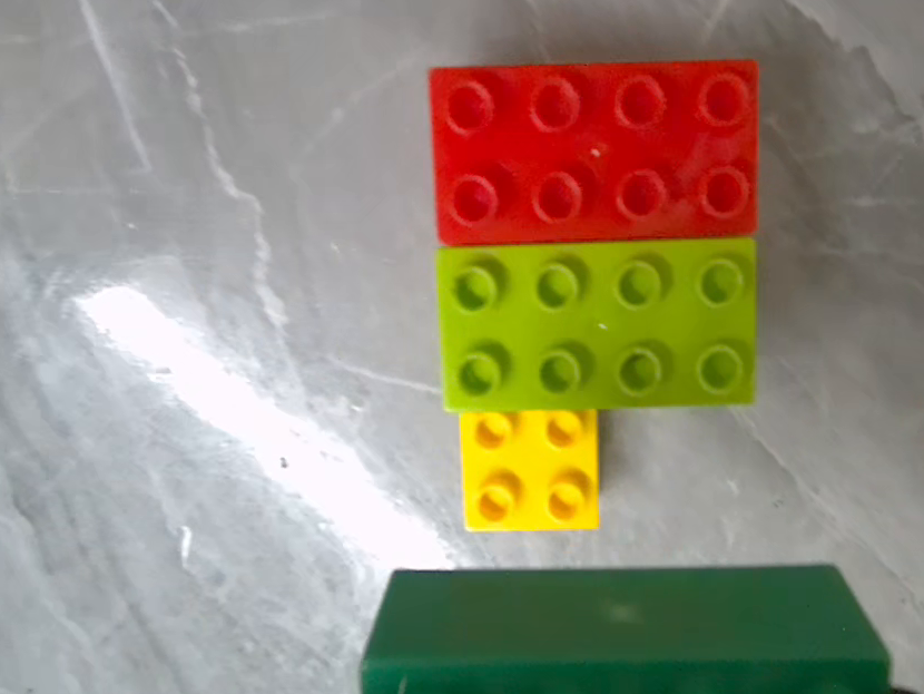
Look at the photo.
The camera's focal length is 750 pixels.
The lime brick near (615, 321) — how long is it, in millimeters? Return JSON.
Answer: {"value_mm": 63}
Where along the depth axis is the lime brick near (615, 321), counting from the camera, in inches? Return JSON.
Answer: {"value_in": 5.9}
